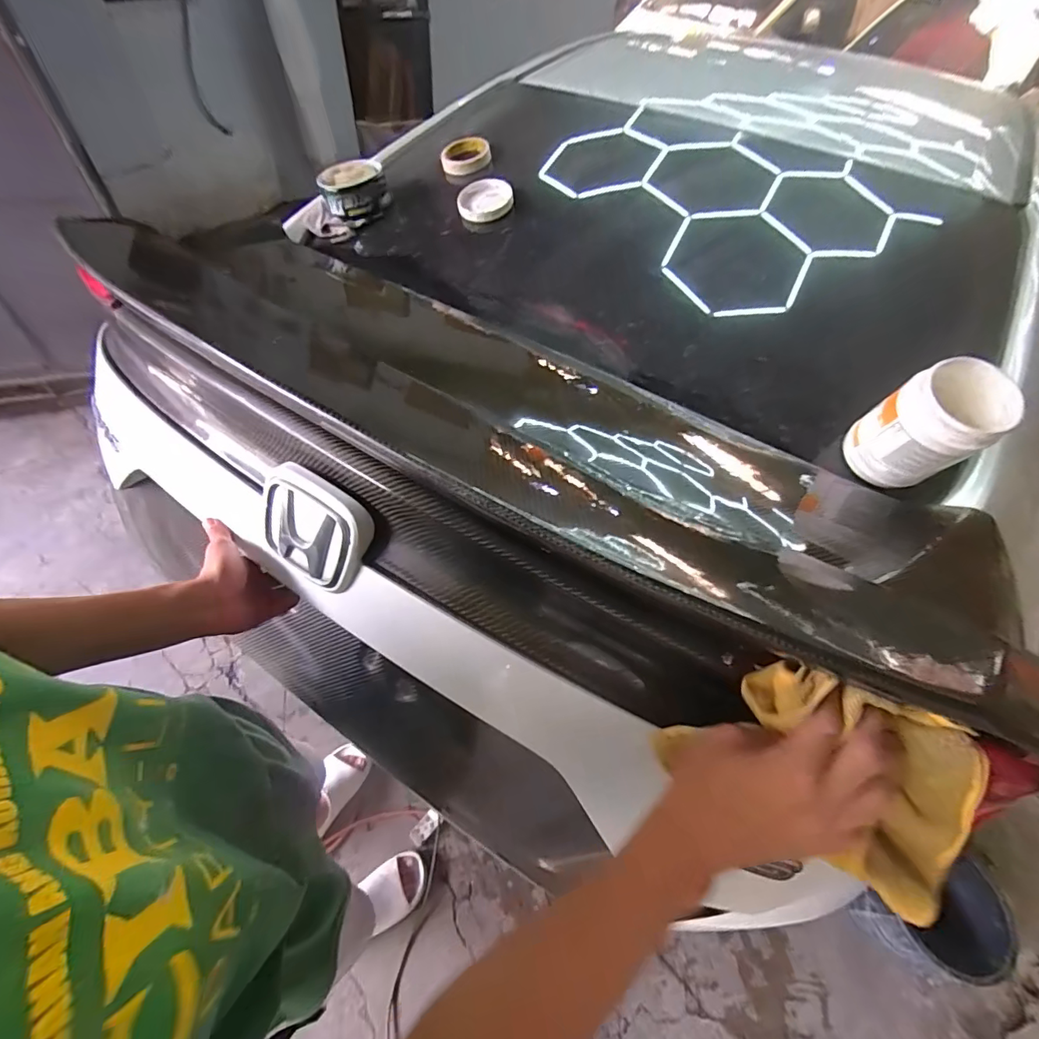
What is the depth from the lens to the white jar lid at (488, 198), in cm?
84.6
